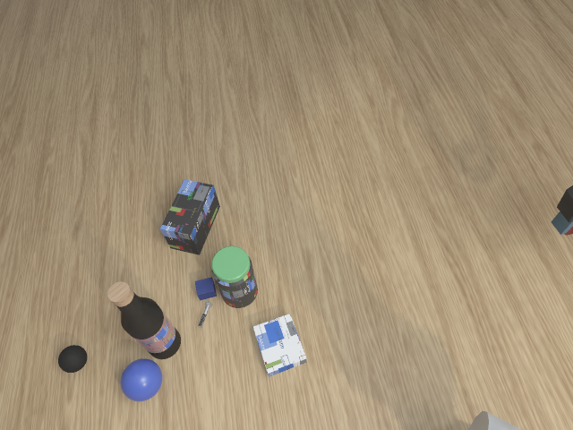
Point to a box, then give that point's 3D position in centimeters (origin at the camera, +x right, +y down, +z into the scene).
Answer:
[191, 217], at (-18.3, 0.4, 85.0)

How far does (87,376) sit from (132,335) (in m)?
0.18

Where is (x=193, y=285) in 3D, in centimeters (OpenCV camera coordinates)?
(-18.0, 13.6, 85.9)

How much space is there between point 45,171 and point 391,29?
0.99 meters

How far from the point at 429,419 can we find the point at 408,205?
41.7 cm

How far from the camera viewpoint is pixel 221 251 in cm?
75.4

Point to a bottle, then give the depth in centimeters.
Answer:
(145, 322), 65.9 centimeters

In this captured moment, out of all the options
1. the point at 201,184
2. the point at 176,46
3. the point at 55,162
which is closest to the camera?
the point at 201,184

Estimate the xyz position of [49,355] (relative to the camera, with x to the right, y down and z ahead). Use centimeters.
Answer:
(-42.5, 25.2, 79.6)

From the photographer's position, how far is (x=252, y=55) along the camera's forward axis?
1.23 m

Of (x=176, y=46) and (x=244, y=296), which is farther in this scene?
(x=176, y=46)

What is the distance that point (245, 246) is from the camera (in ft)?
2.95

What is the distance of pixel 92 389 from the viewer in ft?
2.50

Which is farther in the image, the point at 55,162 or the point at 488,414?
the point at 55,162

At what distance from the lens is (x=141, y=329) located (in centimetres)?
66.2

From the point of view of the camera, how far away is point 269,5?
1354 millimetres

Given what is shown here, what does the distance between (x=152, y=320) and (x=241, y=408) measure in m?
0.22

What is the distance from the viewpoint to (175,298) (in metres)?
0.84

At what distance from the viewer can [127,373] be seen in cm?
71.1
